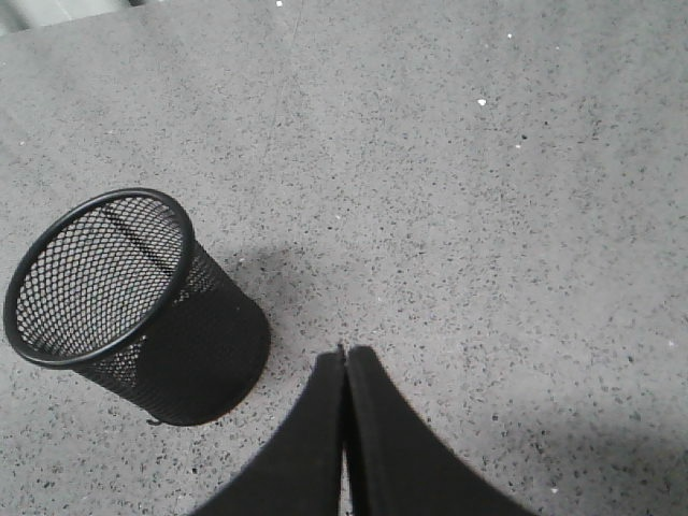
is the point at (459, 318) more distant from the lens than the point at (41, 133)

no

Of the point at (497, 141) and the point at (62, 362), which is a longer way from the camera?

point at (497, 141)

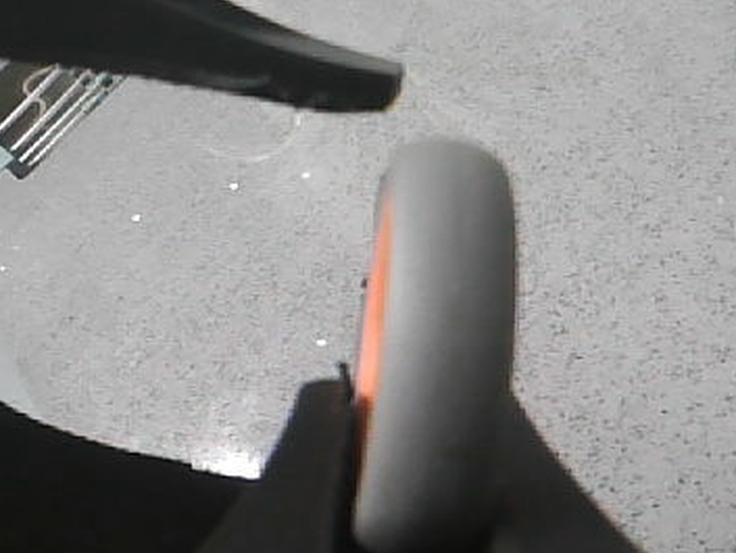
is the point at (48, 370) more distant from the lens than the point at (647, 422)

yes

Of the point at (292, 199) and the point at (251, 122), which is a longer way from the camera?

point at (251, 122)

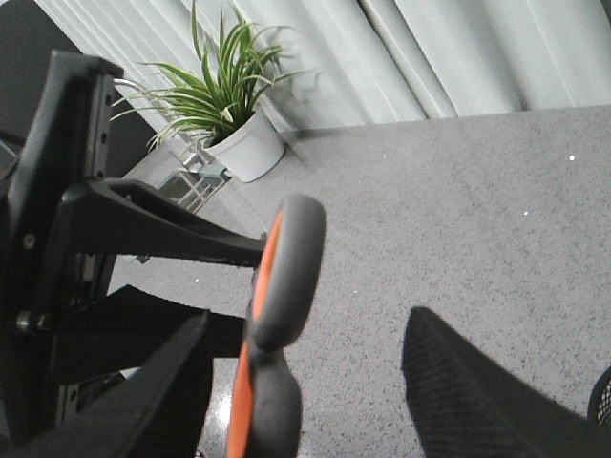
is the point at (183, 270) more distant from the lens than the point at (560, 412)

yes

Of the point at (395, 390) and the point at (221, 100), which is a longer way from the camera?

point at (221, 100)

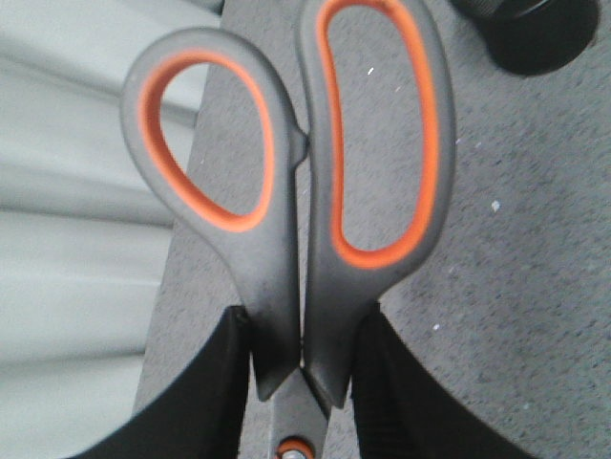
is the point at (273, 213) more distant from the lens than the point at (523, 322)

no

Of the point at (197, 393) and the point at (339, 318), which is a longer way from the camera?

point at (339, 318)

